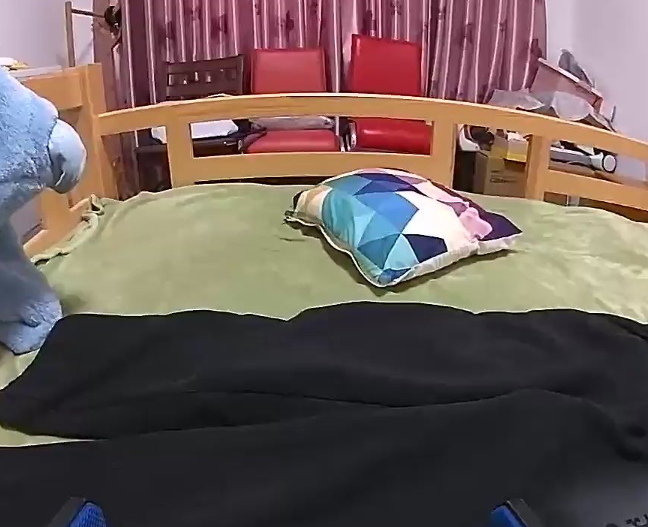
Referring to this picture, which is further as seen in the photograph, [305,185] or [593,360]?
[305,185]

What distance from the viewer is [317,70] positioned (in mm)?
2161

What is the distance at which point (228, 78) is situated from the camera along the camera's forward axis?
218.5 centimetres

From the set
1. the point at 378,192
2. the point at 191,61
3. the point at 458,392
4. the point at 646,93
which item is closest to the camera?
the point at 458,392

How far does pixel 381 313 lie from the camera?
22.18 inches

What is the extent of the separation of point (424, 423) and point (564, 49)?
248.7 cm

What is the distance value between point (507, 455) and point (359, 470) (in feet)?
0.458

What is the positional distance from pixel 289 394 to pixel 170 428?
0.398ft

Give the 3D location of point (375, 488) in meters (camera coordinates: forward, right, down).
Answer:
(0.346, 0.044, 0.182)

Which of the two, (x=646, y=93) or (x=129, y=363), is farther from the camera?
(x=646, y=93)

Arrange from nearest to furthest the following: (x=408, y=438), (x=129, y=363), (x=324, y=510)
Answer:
(x=324, y=510)
(x=408, y=438)
(x=129, y=363)

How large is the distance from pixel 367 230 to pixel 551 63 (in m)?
2.216

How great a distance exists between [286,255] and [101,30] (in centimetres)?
218.5

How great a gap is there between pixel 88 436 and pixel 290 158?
2.835ft

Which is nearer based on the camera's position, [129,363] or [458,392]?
[458,392]

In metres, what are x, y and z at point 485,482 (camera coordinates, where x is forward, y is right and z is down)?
(0.351, 0.144, 0.182)

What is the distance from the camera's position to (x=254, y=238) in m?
0.886

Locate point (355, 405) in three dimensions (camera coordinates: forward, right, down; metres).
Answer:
(0.427, 0.031, 0.134)

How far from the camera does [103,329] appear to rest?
0.569 metres

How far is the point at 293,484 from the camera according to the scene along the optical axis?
0.347m

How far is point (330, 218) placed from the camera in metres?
0.815

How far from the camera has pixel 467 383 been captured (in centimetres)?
44.1

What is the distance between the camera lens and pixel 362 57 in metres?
2.106
